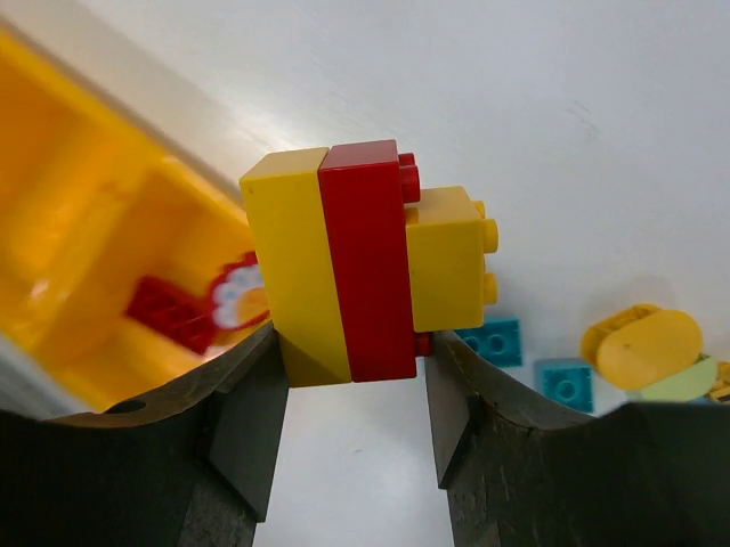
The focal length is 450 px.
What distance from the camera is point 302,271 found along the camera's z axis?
0.374 feet

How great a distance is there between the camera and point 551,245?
294 mm

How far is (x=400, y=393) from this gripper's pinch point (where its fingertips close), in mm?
175

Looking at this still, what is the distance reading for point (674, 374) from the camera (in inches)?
10.38

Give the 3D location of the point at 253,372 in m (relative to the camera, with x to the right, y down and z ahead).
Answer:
(-0.027, 0.023, 0.100)

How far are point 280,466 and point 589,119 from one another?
31.8cm

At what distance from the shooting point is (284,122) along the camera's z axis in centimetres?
30.3

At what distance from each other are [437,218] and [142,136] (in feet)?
0.67

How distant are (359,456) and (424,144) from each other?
220 millimetres

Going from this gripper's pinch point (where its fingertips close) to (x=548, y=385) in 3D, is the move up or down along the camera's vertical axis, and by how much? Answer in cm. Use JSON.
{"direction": "down", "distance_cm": 5.4}

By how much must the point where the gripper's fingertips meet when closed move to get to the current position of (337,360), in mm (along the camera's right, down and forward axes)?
(-5, 6, -24)

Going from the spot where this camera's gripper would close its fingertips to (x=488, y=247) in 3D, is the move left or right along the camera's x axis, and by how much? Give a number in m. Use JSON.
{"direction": "right", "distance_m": 0.034}

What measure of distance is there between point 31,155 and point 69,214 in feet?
0.16

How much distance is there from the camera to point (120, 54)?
309 millimetres

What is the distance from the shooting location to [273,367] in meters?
0.12

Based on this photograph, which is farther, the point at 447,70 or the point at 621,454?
the point at 447,70

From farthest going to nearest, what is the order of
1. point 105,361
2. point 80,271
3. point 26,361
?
point 26,361 → point 105,361 → point 80,271

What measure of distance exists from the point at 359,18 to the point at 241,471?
29.1 cm

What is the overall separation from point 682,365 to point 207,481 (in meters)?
0.28

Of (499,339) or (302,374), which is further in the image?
(499,339)

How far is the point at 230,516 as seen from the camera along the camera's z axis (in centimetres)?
8.6

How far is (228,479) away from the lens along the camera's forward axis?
0.274 ft

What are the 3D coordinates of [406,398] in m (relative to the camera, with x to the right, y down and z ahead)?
(0.022, 0.088, 0.309)

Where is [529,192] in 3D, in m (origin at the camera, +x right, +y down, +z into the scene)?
(0.101, -0.051, 0.293)

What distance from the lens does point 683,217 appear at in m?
0.29

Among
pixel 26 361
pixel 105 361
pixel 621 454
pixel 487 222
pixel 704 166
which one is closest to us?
pixel 621 454
